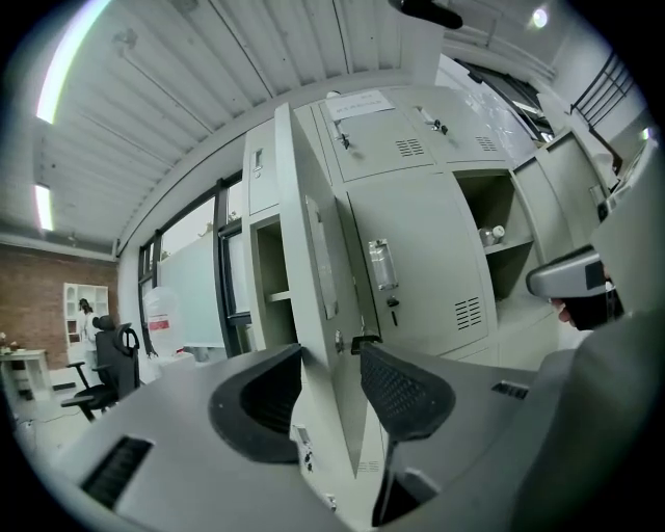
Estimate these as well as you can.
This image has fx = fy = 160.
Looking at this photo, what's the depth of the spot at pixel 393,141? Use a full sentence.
The spot at pixel 393,141 has a depth from the camera of 36.2 cm.
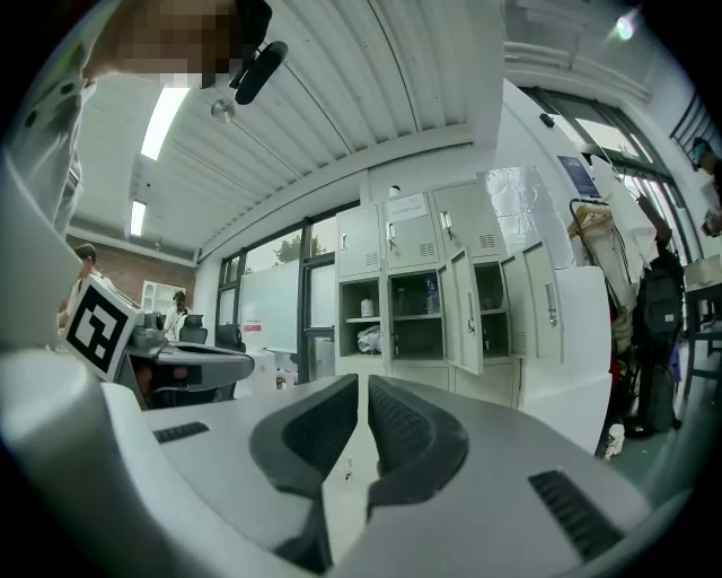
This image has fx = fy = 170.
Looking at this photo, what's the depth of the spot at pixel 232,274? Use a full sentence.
The spot at pixel 232,274 has a depth from the camera of 307.1 cm.
